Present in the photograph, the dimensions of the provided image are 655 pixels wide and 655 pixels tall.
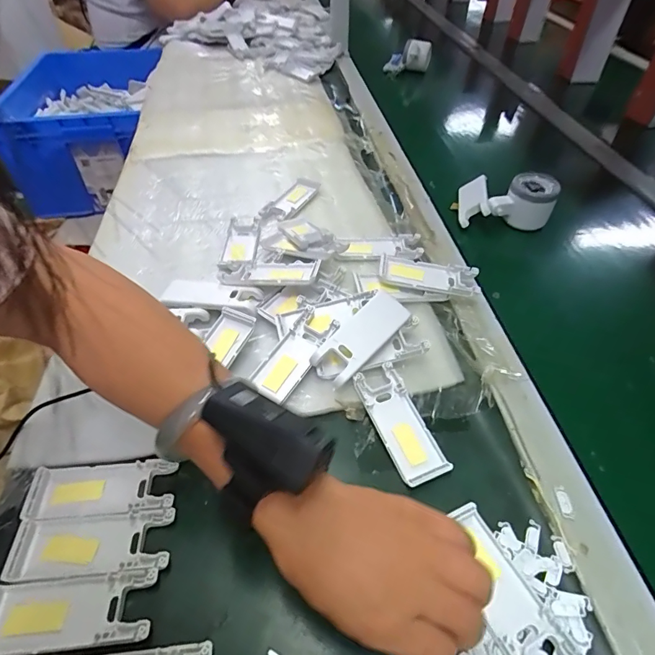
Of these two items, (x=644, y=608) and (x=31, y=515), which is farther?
(x=31, y=515)

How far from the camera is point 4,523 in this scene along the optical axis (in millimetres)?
311

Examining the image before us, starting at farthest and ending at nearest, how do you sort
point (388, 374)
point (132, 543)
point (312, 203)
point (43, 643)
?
point (312, 203)
point (388, 374)
point (132, 543)
point (43, 643)

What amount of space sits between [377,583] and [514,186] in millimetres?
490

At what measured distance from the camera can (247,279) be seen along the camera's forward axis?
0.451 meters

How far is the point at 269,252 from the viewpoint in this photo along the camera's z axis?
1.637 ft

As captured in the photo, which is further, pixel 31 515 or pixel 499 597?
pixel 31 515

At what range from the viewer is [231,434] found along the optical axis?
22.6 centimetres

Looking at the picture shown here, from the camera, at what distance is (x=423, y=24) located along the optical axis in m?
1.363

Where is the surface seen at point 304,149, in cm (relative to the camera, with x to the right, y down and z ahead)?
(-3.7, -29.0, 70.3)

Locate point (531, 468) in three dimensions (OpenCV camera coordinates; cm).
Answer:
(16.2, 11.2, 34.1)

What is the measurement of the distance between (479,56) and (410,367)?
3.285 ft

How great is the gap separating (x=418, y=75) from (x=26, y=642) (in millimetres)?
1098

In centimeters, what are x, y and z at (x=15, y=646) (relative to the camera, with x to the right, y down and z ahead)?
(-18.9, 19.3, 26.1)

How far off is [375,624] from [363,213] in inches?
17.86

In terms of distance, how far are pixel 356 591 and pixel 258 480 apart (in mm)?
77

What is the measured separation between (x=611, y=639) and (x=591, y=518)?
0.073m

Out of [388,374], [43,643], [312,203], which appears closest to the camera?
[43,643]

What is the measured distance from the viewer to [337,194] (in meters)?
0.600

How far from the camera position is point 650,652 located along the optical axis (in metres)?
0.262

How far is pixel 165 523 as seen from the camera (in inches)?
12.23

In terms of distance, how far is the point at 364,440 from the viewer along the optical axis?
0.363 metres

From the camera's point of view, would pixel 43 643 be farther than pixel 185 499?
No
